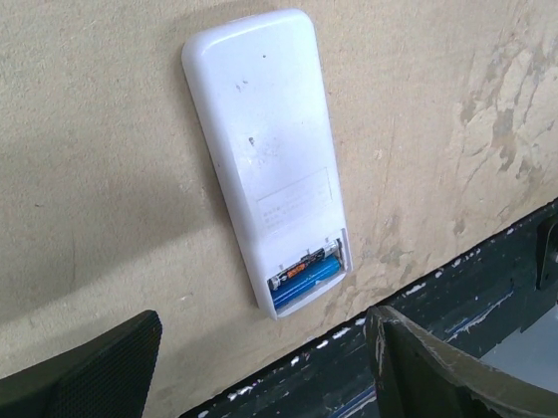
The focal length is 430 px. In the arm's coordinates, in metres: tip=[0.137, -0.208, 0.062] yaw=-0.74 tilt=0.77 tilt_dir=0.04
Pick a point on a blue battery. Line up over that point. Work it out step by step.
Blue battery: at (321, 269)
Where the gripper would land: (201, 262)
Offset right in the picture: about 0.060 m
Offset up in the picture: about -0.013 m
Picture right, in the arm's axes = (cos(yaw), sin(yaw)) = (cos(-0.74), sin(-0.74)) = (0.738, -0.674)
Picture up, in the arm's axes = (-sin(yaw), cos(yaw)) = (0.674, 0.738)
Move = offset right * picture right + offset up * picture up = 0.060 * (0.738, -0.674) + (-0.013) * (0.674, 0.738) = (0.036, -0.050) m
Target = tip + move = (0.137, -0.208) + (0.036, -0.050) = (0.173, -0.258) m
Length of the move = sqrt(0.036^2 + (-0.050)^2) = 0.062 m
Lined up to begin with (within 0.02 m)? 0.062 >= 0.02, so no
